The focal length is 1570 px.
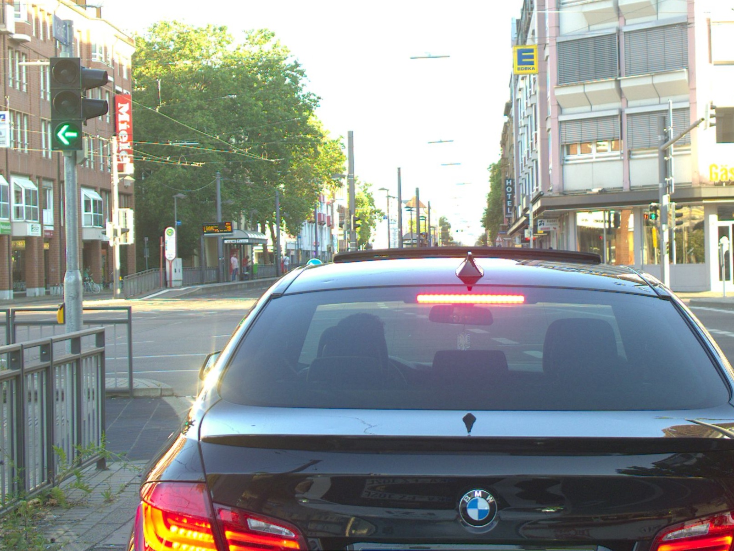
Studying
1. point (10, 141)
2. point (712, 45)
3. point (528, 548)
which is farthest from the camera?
point (10, 141)

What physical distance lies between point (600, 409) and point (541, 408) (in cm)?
65

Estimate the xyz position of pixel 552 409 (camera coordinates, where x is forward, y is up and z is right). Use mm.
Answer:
(4178, -353, 492)

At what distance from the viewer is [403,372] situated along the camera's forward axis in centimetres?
344

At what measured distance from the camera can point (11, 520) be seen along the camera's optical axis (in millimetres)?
7840

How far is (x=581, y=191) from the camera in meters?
60.6

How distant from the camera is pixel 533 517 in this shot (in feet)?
10.6

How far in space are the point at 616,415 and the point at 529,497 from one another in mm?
835

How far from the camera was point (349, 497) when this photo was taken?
11.2 ft

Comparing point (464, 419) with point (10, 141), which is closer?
point (464, 419)

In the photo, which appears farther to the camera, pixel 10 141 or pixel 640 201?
pixel 10 141

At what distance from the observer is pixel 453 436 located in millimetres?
3455

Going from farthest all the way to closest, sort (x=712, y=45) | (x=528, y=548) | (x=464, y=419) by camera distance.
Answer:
(x=712, y=45) → (x=464, y=419) → (x=528, y=548)

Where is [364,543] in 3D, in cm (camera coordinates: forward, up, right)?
(331, -56, 0)

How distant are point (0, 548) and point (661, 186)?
5174 centimetres

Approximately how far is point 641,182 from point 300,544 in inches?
2212

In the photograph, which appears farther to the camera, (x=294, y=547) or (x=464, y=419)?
(x=464, y=419)

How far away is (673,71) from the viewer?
5720 centimetres

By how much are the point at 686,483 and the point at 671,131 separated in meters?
55.4

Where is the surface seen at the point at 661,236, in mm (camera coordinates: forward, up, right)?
(58875, 1440, 11052)

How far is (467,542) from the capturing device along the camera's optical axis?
3279 mm

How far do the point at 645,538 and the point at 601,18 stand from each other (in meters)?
57.7

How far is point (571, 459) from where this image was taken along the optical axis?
11.2 ft
